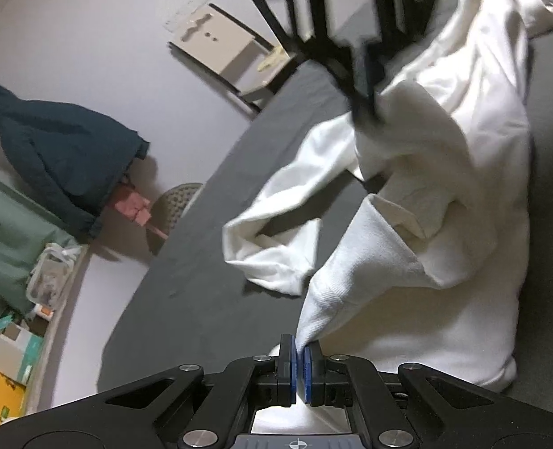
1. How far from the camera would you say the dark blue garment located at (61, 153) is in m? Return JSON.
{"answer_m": 1.21}
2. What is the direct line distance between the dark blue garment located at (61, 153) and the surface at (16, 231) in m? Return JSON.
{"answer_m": 0.37}
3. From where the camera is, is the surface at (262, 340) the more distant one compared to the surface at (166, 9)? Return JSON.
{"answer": false}
